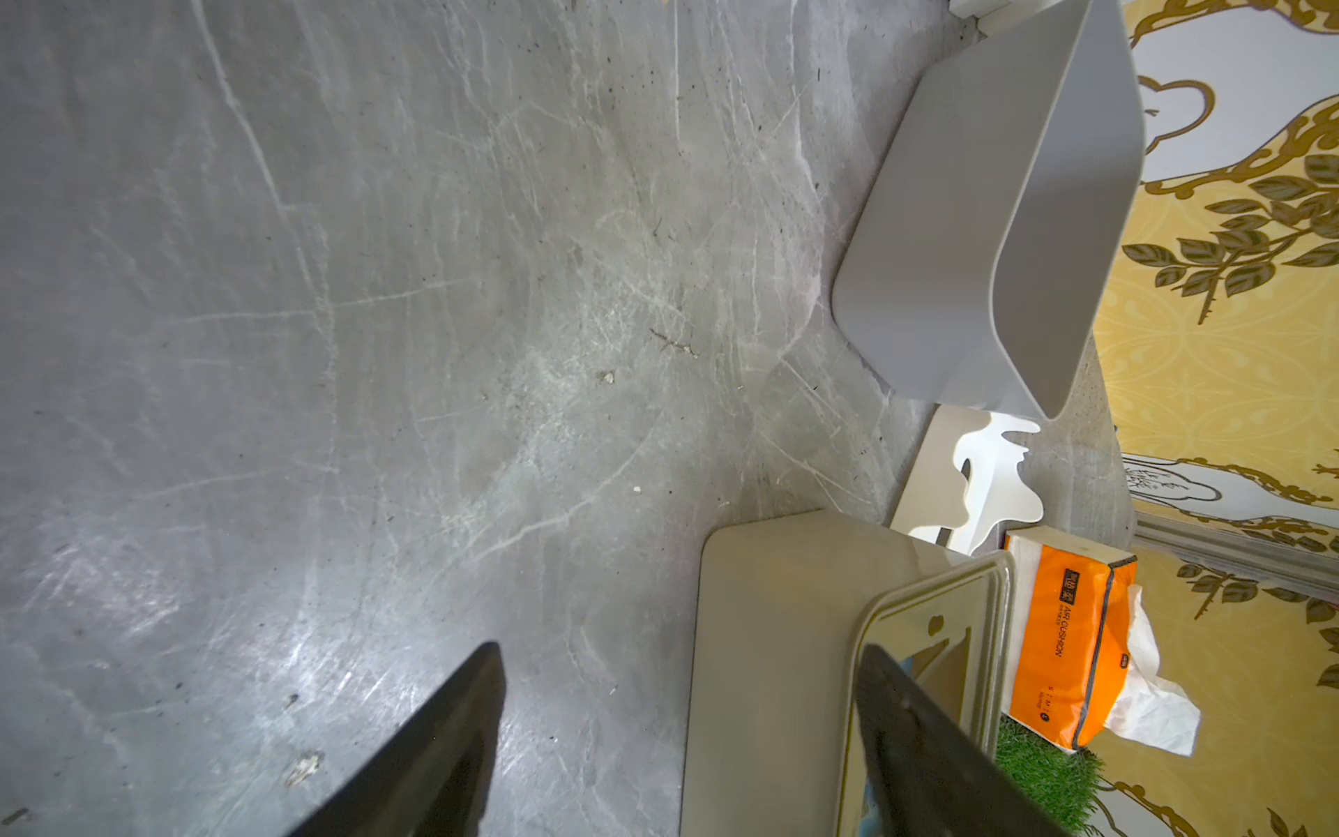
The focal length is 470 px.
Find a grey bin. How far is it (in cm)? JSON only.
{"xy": [973, 271], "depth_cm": 20.1}
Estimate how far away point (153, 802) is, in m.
0.135
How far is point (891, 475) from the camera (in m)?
0.329
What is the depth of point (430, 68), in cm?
15.2
